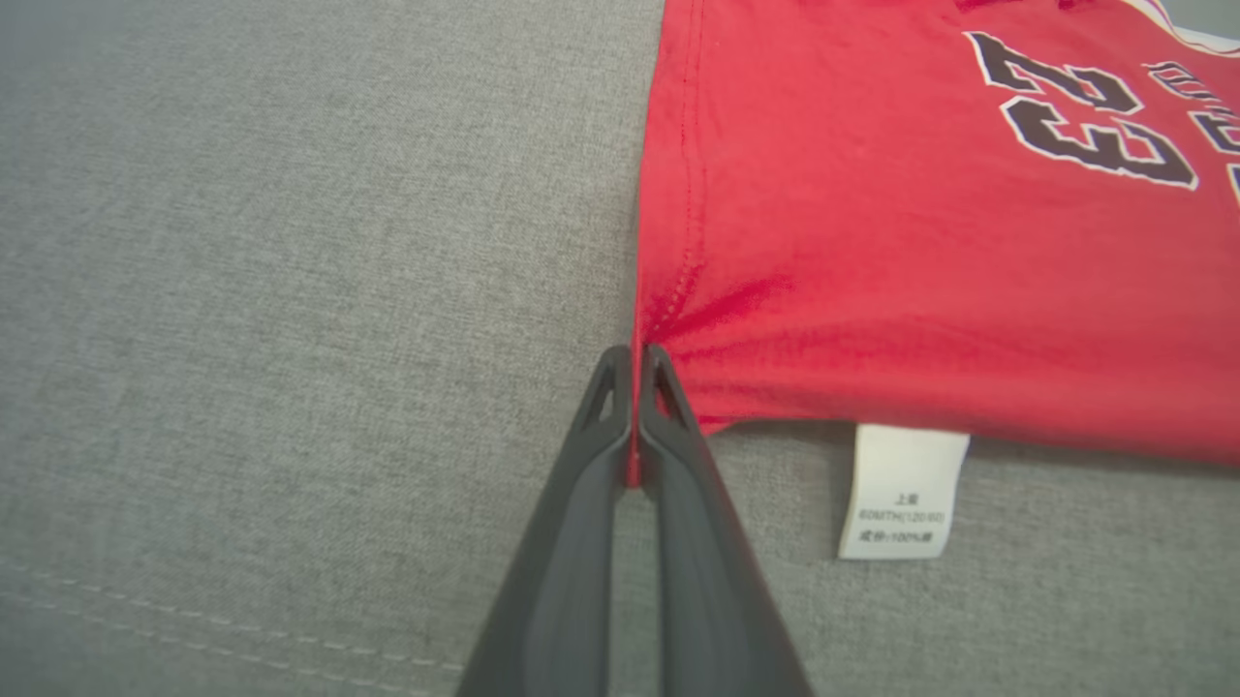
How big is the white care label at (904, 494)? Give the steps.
Actual size ≈ 3.1 cm
Endpoints: (894, 560), (914, 429)
Size in the image = √((914 - 894)² + (560 - 429)²) = 133 px
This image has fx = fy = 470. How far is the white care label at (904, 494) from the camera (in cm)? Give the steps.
Distance = focal length · actual size / size in the image = 470 · 3.1 / 133 = 11.0 cm
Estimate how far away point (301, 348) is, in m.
0.114
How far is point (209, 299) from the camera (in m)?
0.118
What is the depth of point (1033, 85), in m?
0.205
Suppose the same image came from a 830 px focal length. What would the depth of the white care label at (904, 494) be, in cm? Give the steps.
Distance = focal length · actual size / size in the image = 830 · 3.1 / 133 = 19.3 cm
